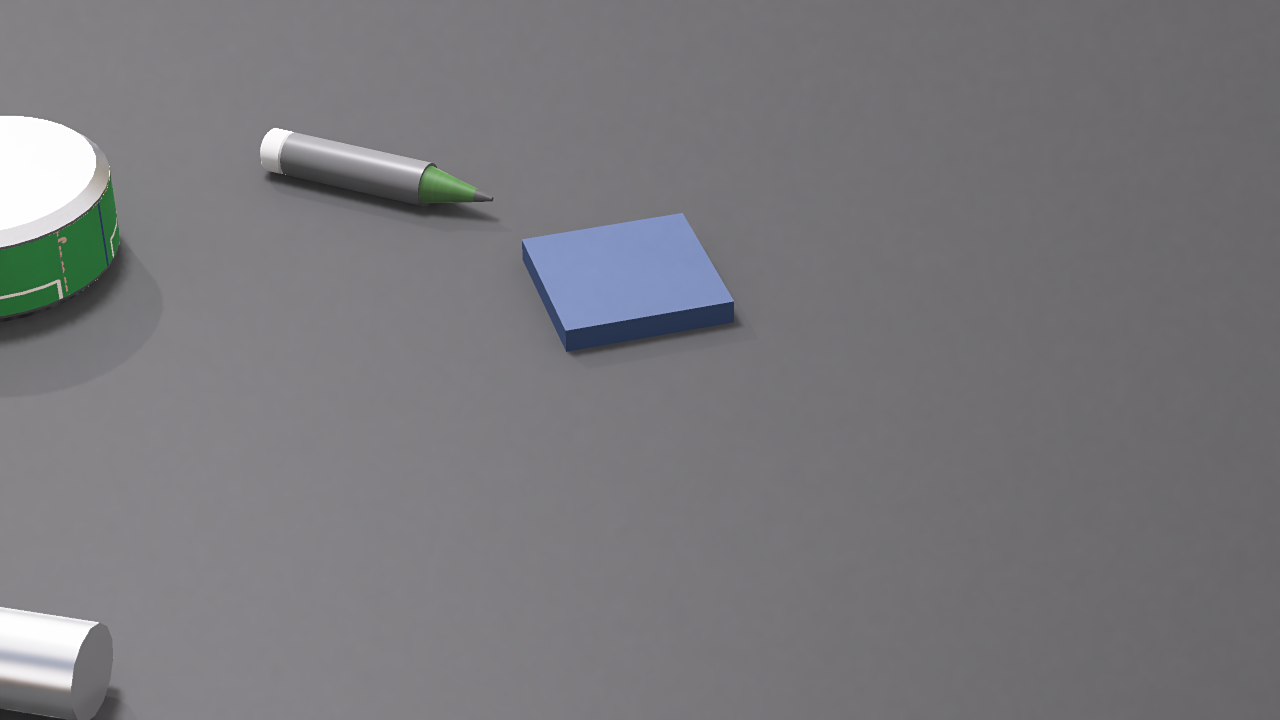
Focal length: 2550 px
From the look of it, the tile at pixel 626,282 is 84.4 centimeters from the camera.
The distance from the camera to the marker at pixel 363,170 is 89.7 centimeters.
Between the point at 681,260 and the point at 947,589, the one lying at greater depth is the point at 681,260.
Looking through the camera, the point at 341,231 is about 88.8 centimeters away.
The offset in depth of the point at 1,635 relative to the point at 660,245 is -18.6 centimeters.
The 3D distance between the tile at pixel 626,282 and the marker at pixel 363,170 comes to 11.4 centimeters.
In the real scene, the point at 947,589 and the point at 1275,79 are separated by 33.4 centimeters, point to point.
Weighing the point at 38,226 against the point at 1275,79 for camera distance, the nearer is the point at 38,226.
